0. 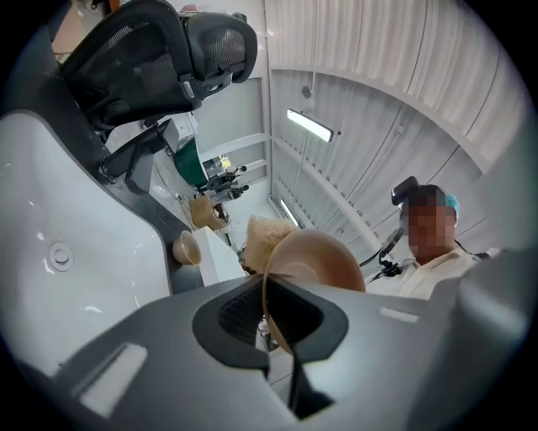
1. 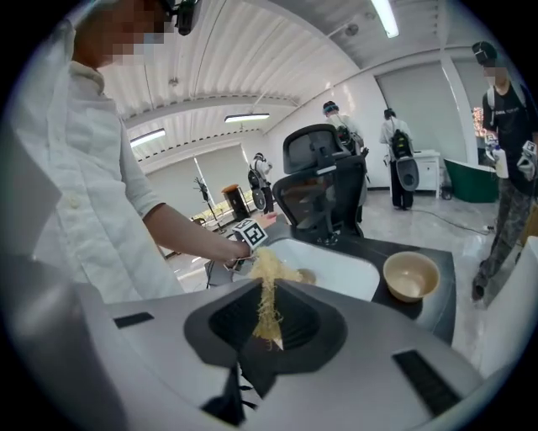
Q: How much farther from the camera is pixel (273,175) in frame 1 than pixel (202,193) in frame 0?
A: 1.5 m
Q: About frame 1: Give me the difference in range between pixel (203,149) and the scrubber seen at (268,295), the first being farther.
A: 3.2 m
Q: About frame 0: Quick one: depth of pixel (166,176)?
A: 1.8 m
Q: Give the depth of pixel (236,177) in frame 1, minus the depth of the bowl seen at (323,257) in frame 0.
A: 3.9 m
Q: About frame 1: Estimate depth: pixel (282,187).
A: 0.6 m
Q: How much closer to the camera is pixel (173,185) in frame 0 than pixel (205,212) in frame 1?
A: 1.6 m
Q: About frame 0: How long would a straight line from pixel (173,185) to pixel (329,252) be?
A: 2.6 m
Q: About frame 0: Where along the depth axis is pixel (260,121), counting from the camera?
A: 3.1 m
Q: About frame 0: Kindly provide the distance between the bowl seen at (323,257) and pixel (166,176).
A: 2.5 m
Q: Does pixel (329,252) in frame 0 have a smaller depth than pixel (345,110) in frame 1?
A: Yes
